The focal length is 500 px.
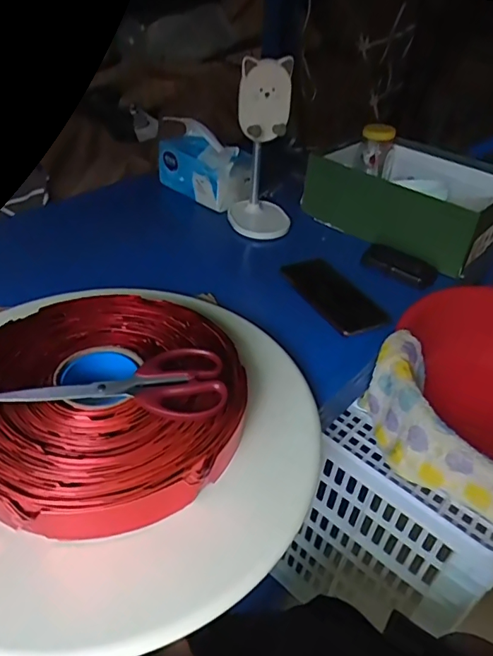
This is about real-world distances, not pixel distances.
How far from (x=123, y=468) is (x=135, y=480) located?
0.046ft

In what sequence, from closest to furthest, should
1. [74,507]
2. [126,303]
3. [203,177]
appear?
[74,507], [126,303], [203,177]

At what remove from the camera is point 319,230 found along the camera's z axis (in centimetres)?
86.6

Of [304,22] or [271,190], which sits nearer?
[271,190]

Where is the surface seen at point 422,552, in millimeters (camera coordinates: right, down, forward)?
(215, 275, 608)

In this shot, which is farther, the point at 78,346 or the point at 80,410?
the point at 78,346

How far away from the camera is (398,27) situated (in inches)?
80.32

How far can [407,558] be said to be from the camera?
63.9cm

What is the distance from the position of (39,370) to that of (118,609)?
21.4 centimetres

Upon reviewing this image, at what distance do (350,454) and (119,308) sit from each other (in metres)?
0.338

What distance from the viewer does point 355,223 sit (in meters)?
0.843

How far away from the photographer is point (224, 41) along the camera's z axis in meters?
1.487

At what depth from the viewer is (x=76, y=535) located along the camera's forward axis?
380 millimetres

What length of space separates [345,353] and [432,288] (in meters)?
0.197

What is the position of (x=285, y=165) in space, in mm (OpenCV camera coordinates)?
(79, -329, 1002)

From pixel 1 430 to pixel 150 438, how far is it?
0.396 ft

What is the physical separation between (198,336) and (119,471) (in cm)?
17.0

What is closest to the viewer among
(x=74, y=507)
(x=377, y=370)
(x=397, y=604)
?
(x=74, y=507)

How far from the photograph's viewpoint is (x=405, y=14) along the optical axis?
1.944 metres

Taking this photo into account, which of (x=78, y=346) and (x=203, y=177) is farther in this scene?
(x=203, y=177)

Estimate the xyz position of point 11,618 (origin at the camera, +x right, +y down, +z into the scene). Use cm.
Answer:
(-16.0, 19.8, 33.8)

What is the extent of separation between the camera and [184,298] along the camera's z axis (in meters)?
0.634

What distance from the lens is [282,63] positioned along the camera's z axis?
72.7 cm
